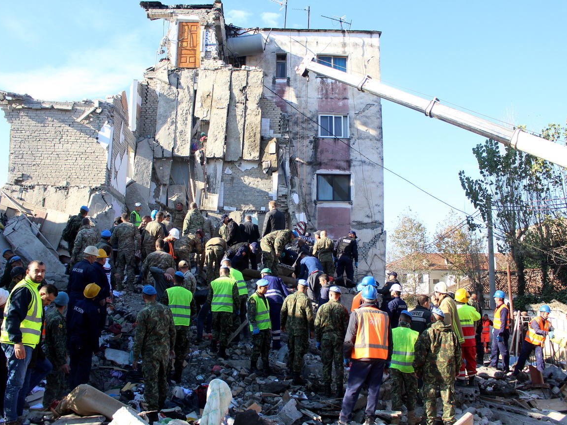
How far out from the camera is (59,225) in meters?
14.0

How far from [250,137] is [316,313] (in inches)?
537

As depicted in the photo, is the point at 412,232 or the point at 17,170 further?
the point at 412,232

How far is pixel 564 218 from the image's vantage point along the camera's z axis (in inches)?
846

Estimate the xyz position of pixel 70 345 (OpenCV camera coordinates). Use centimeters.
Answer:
(-299, 187, 733)

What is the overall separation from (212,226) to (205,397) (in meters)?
6.54

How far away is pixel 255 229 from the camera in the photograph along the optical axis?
13250 mm

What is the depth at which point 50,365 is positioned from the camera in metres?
6.72

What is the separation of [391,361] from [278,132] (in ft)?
52.4

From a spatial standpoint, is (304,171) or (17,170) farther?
(304,171)

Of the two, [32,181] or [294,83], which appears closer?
[32,181]

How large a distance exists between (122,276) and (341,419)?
666 centimetres

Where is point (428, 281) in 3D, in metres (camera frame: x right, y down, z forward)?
(10.65, 5.08, 37.99)

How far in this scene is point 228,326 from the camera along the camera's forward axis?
29.5ft

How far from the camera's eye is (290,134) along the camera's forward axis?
24.5 metres

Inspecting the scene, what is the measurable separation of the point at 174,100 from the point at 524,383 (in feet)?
54.1

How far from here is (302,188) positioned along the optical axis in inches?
941

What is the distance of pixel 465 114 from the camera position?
1206 cm

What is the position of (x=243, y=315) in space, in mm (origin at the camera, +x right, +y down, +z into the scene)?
(-810, 2062, 10383)

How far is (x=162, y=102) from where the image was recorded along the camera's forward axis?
21.3 meters

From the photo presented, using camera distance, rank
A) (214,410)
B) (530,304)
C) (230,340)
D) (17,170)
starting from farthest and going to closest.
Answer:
(530,304)
(17,170)
(230,340)
(214,410)

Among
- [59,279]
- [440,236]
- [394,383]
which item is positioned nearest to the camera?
[394,383]

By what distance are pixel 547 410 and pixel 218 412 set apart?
630 cm
